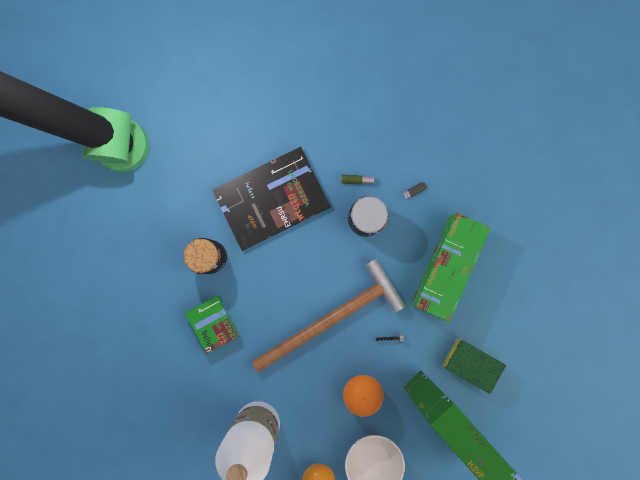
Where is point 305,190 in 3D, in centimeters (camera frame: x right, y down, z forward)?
(-2.9, -9.9, 120.6)

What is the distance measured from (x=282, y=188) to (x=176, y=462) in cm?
58.1

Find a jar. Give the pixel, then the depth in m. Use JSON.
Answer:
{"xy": [367, 216], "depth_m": 1.124}

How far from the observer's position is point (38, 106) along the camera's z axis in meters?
0.910

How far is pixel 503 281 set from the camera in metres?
1.213

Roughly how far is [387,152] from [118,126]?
51.9 cm

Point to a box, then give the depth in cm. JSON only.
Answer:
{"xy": [212, 324], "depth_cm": 118.1}

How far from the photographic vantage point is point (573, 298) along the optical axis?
47.70 inches

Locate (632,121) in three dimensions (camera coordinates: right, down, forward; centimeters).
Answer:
(63.4, -24.0, 122.9)

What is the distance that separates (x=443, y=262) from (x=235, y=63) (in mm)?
578

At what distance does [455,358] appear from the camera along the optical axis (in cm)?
117.0

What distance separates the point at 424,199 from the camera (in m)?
1.221

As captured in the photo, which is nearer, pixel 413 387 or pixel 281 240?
pixel 413 387

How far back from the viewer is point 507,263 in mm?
1215

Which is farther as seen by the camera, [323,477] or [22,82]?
[323,477]

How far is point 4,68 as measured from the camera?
123.4 cm

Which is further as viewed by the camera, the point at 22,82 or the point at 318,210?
the point at 318,210

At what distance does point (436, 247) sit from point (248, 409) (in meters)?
0.480

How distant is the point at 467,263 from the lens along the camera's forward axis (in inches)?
45.27
